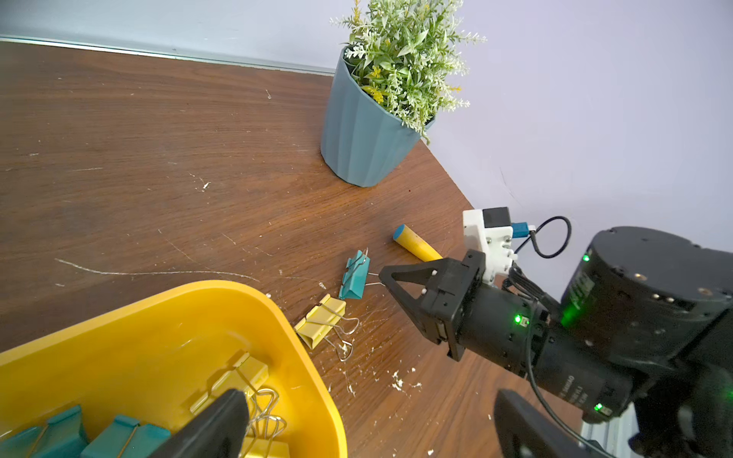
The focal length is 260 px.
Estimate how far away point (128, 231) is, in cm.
22.4
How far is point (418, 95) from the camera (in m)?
0.27
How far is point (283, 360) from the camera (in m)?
0.20
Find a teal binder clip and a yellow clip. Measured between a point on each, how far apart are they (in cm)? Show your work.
Teal binder clip: at (357, 266), depth ≈ 30.2 cm
Yellow clip: at (311, 331), depth ≈ 24.4 cm
Offset in the image plane ≈ 6.8 cm
Depth offset = 30.2 - 24.4 = 5.8 cm
Total distance = √(offset in the image plane² + depth offset²) = √(6.8² + 5.8²) = 8.9 cm
